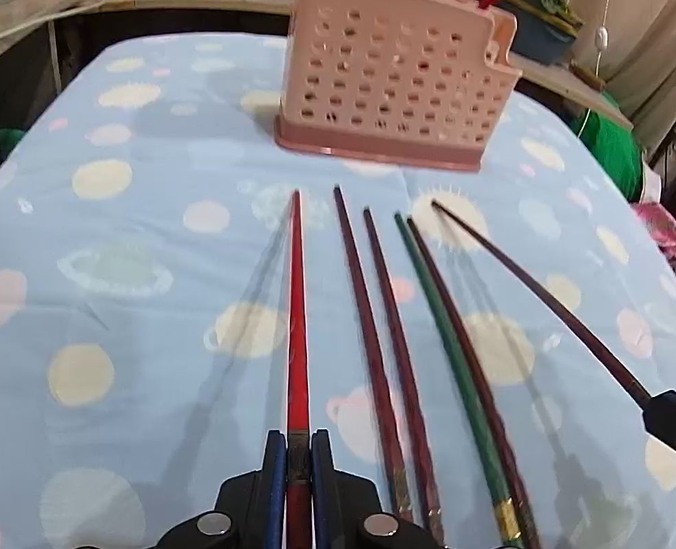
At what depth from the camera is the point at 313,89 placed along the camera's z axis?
0.292 metres

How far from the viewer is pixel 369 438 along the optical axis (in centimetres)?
18.7

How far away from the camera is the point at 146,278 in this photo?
217 mm

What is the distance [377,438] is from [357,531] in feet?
0.409

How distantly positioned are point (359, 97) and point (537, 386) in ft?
0.764

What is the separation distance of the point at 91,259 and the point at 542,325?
0.289 metres

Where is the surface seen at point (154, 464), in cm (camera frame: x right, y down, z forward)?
(-7.8, 8.0, 15.6)

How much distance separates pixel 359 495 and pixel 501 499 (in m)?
0.133

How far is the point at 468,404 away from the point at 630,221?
0.381m

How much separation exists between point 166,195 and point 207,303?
95 millimetres

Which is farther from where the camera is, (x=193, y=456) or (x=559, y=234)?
(x=559, y=234)

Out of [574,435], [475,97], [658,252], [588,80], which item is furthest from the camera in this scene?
[588,80]

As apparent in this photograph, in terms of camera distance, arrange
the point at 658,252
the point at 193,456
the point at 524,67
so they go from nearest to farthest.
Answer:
the point at 193,456 → the point at 658,252 → the point at 524,67

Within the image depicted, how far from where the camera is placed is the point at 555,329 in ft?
0.864

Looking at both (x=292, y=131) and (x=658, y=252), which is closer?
(x=292, y=131)

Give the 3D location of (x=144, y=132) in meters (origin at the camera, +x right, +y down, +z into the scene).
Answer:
(-0.156, -0.123, 0.311)

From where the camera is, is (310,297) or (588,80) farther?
(588,80)

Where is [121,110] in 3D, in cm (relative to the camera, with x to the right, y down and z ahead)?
(-19.2, -15.8, 33.2)

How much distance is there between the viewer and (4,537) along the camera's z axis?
0.111m

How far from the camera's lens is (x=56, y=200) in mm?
242

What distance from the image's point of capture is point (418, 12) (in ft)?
0.808

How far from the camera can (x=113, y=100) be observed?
1.123ft

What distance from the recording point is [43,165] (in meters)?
0.265
